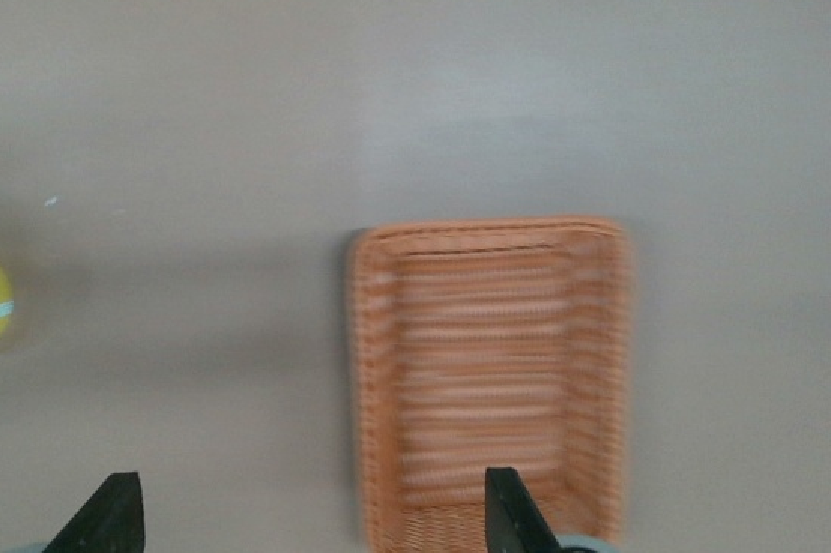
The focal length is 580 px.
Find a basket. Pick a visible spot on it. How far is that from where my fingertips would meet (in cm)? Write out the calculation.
Where the fingertips would meet: at (315, 480), depth ~ 16.4 cm
Basket: at (489, 325), depth ~ 57.4 cm
Forward = object depth - fingertip depth = 57.4 - 16.4 = 41.0 cm
Right of the fingertips ~ 14.4 cm
Down from the fingertips ~ -0.4 cm
Distance = sqrt(forward**2 + right**2 + down**2) = sqrt(41.0**2 + 14.4**2 + (-0.4)**2) = 43.5 cm
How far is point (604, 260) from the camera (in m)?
0.519
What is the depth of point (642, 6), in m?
0.527
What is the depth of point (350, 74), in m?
0.545
